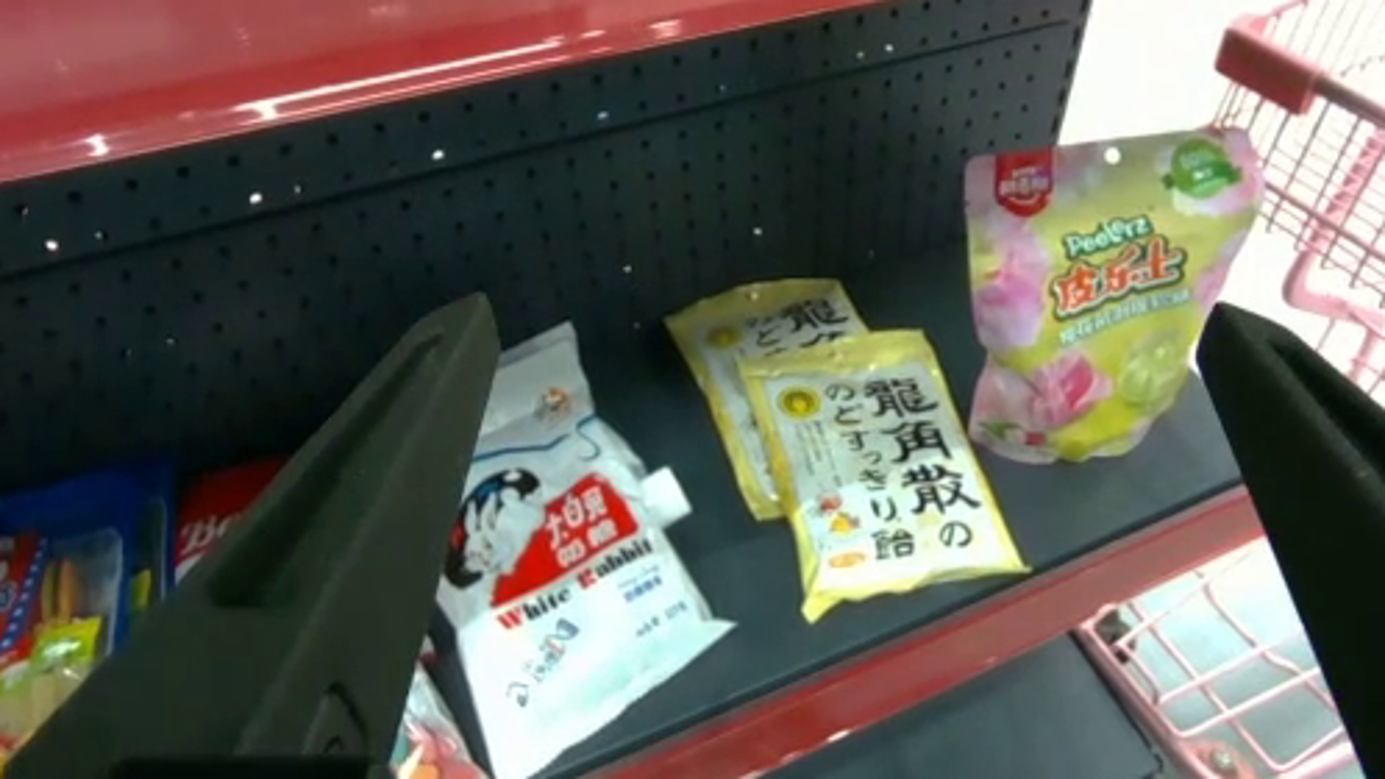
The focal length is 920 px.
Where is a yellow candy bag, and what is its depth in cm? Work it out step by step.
Location: (888, 499)
Endpoints: (781, 492), (970, 442)
Size in the image = √((970 − 781)² + (492 − 442)²) = 196 px
True size ≈ 12.4 cm
Distance = focal length × true size ÷ size in the image = 920 × 12.4 ÷ 196 = 58.2 cm
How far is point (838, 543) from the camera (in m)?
0.522
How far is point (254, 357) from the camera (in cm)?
55.6
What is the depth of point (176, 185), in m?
0.481
